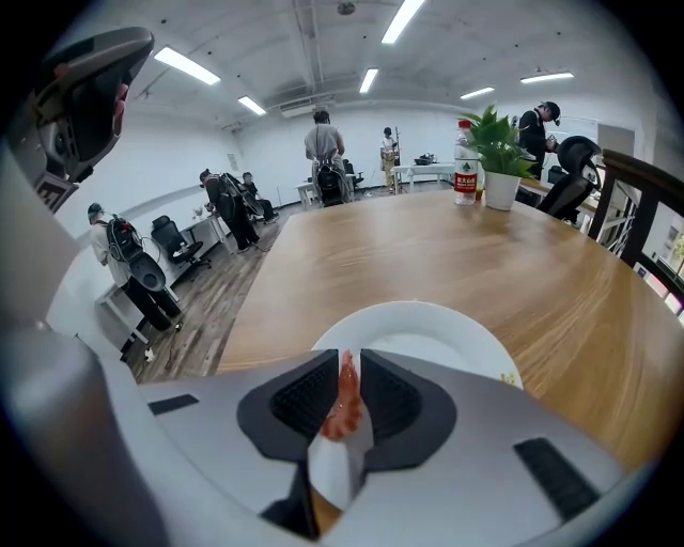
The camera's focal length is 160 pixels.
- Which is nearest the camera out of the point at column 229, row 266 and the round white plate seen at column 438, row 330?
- The round white plate seen at column 438, row 330.
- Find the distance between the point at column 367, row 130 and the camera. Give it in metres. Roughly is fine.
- Around 4.2 m.
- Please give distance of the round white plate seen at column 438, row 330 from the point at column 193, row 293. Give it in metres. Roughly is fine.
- Around 2.9 m.
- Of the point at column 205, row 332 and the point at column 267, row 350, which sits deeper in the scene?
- The point at column 205, row 332.
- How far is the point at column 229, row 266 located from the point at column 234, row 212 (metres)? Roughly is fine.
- Around 0.9 m.
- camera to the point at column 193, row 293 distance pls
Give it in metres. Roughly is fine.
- Around 1.9 m.
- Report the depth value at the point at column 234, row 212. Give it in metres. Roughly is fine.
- Around 2.4 m.
